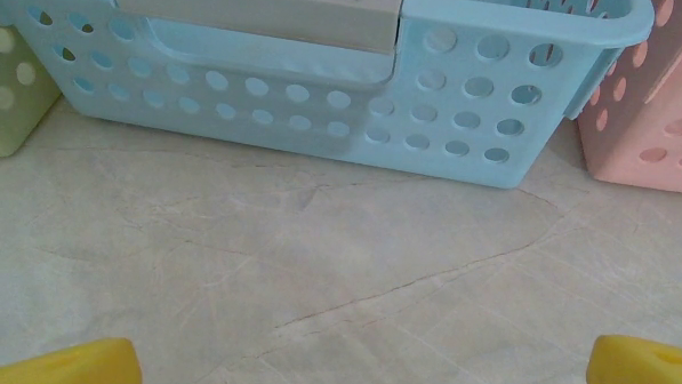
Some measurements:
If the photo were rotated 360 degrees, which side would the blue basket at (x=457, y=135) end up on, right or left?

right

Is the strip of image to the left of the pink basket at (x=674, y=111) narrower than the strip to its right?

no

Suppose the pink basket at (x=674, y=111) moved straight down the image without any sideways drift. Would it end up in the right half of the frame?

yes

